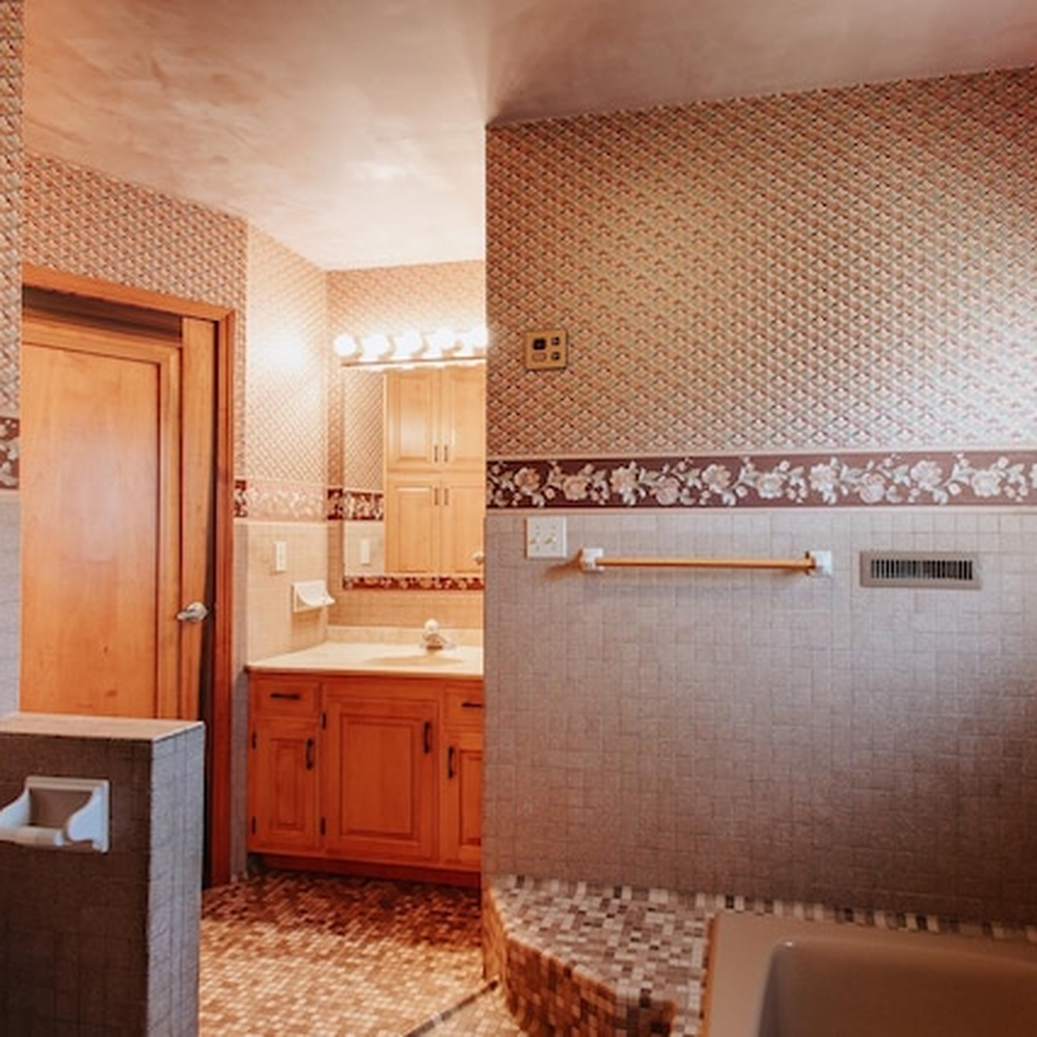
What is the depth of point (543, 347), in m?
2.094
